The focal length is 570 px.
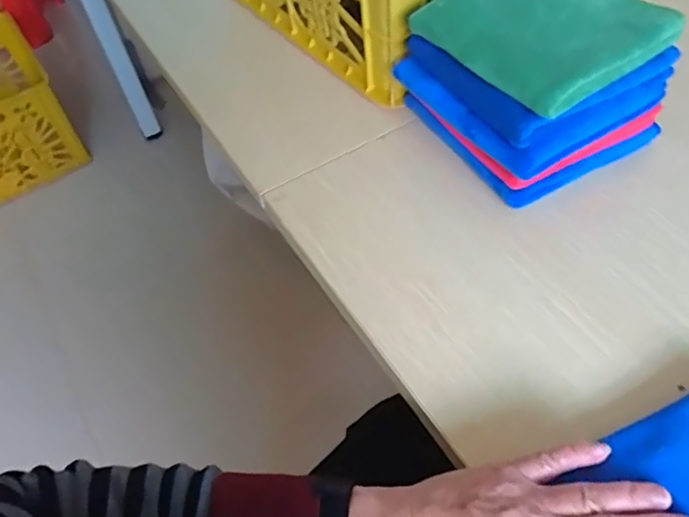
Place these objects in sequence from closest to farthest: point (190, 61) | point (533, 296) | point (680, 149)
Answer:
1. point (533, 296)
2. point (680, 149)
3. point (190, 61)

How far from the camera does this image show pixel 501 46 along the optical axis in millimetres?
446

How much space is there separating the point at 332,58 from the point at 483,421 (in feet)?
1.475

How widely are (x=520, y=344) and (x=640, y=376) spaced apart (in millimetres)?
83

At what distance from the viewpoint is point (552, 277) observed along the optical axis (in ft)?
1.506

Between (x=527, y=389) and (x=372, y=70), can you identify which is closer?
(x=527, y=389)

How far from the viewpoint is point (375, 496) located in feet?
1.102

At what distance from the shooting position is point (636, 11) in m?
0.462

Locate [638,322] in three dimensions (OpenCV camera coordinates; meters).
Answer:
(0.220, 0.047, 0.424)

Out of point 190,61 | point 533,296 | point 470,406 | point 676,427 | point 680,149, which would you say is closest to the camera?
point 676,427

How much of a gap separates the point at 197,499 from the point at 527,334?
0.849ft

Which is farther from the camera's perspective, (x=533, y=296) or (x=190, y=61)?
(x=190, y=61)

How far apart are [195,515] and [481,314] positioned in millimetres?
253

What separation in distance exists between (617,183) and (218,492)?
0.416 metres

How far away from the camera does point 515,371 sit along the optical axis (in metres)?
0.419

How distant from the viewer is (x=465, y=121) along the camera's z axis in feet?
1.589

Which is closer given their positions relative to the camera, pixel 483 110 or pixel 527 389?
pixel 527 389

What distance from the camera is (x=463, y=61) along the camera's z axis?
0.453 meters

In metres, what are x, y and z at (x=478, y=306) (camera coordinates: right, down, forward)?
(0.108, 0.038, 0.459)

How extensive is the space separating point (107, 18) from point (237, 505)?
1.640 metres

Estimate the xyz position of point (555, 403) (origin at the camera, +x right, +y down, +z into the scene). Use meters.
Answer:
(0.147, 0.101, 0.397)

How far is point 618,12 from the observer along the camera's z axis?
46.3 cm

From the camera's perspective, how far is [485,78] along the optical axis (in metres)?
0.443
